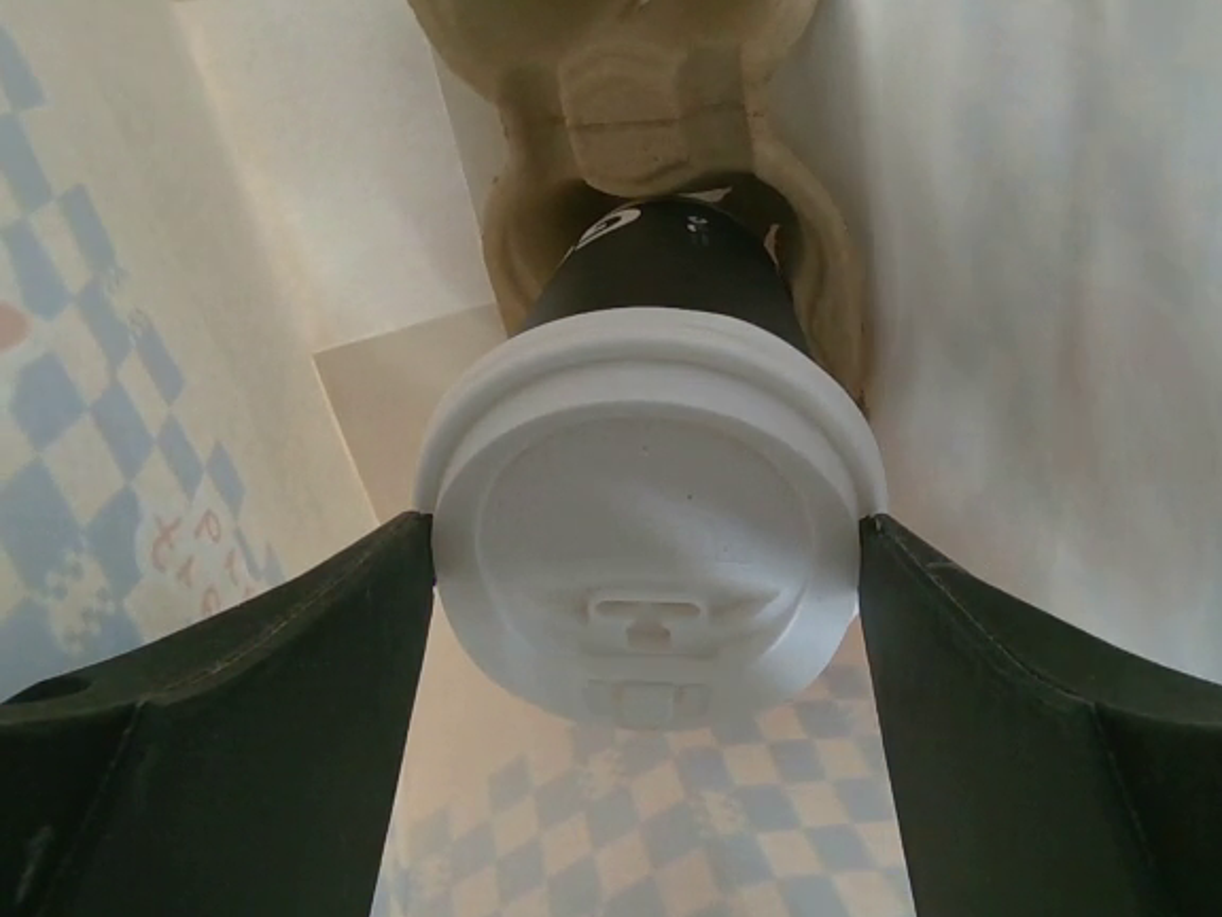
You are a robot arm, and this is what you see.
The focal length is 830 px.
(1) need width of the white lid at (x=648, y=485)
Answer in a sentence.
Solution: The span of the white lid at (x=648, y=485) from edge to edge is 2.9 inches.
(2) Which one is closer up, the brown cup carrier at (x=624, y=35) or the white lid at (x=648, y=485)? Answer in a sentence.
Solution: Between the white lid at (x=648, y=485) and the brown cup carrier at (x=624, y=35), the nearer to the camera turns out to be the white lid.
